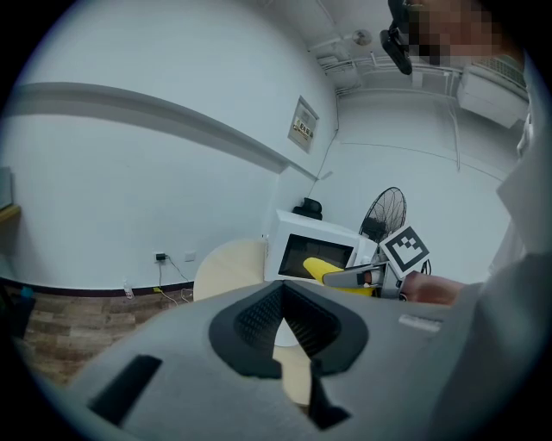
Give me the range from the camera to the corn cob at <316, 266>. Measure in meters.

roughly 0.268 m

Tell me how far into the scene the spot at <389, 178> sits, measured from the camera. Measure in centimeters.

roughly 130.5 cm

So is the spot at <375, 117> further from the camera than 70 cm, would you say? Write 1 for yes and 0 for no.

1

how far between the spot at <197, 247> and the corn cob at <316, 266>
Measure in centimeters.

roughly 112.8 cm

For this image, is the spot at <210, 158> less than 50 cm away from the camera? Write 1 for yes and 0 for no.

0

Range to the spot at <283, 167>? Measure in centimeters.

roughly 145.9 cm

